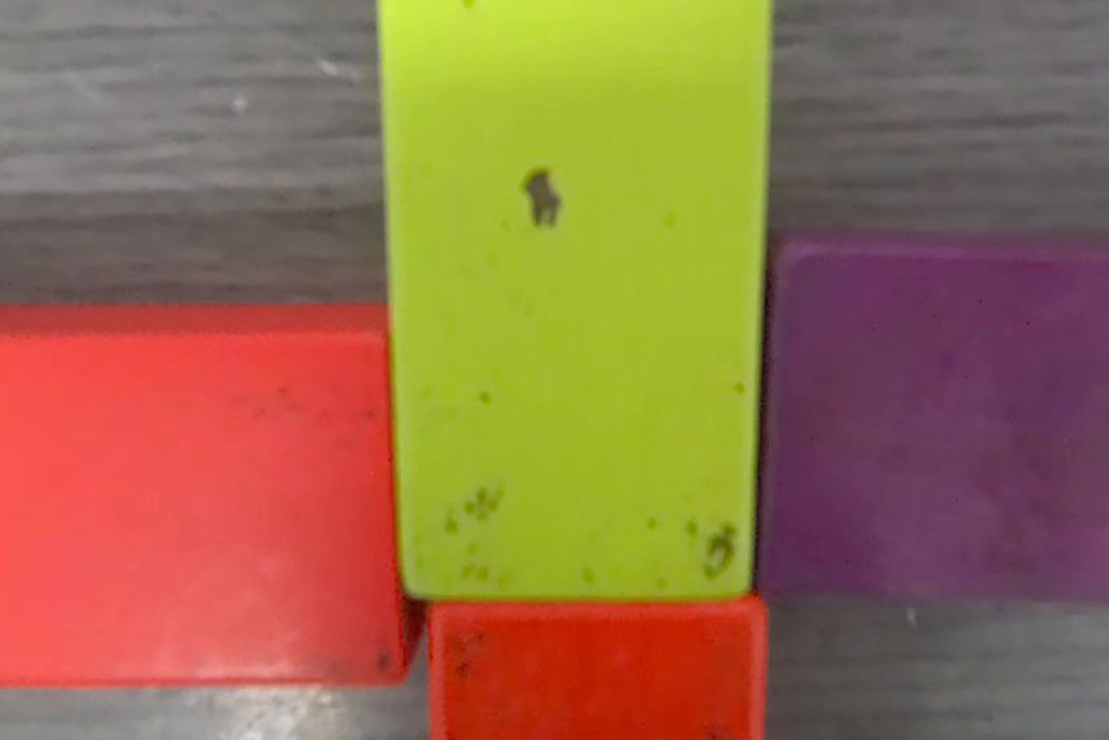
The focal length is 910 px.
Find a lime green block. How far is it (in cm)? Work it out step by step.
Pixel: (633, 390)
Endpoints: (386, 186), (765, 190)
Size in pixels = sqrt((765 - 386)**2 + (190 - 186)**2) = 379 px
Physical size ~ 2.8 cm
Depth = focal length * physical size / size in pixels = 910 * 2.8 / 379 = 6.7 cm
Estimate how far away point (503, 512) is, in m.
0.072
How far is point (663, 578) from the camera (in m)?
0.073
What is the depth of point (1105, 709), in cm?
9.2
